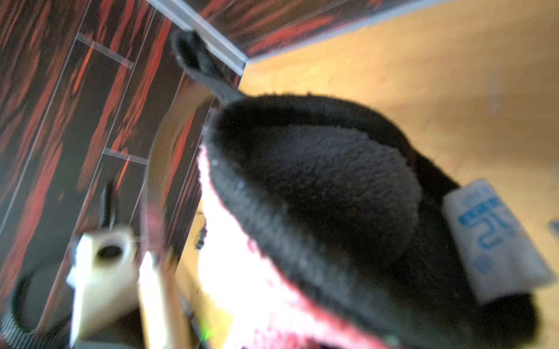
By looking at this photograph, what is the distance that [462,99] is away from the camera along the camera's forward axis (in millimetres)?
249

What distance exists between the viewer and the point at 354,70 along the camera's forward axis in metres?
0.376

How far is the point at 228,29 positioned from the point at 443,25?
543 mm

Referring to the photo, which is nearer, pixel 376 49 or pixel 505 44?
pixel 505 44

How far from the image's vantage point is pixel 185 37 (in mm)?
86

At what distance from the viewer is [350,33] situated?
406 mm

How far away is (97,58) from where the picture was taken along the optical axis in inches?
19.26

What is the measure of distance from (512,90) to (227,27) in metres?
0.646

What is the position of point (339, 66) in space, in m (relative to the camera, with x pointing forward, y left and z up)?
(0.401, -0.119, 0.203)

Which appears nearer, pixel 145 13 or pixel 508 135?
pixel 508 135

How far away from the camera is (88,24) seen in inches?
18.40

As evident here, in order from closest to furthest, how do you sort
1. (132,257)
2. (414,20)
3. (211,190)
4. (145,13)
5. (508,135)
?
(211,190), (132,257), (508,135), (414,20), (145,13)

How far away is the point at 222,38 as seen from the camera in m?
0.646

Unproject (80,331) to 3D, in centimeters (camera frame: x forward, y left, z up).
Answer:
(15.3, 15.8, -11.6)

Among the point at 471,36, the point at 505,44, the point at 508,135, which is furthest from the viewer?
the point at 471,36

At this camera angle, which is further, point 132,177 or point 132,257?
point 132,177

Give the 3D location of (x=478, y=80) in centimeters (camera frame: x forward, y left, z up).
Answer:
(24.3, -24.5, 10.7)

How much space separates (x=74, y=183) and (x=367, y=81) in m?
0.726

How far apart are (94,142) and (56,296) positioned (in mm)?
394

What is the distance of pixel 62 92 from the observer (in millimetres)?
460

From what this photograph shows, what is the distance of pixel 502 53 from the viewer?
0.234 metres

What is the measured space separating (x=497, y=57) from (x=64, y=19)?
803 millimetres

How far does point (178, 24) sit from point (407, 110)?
0.671 metres
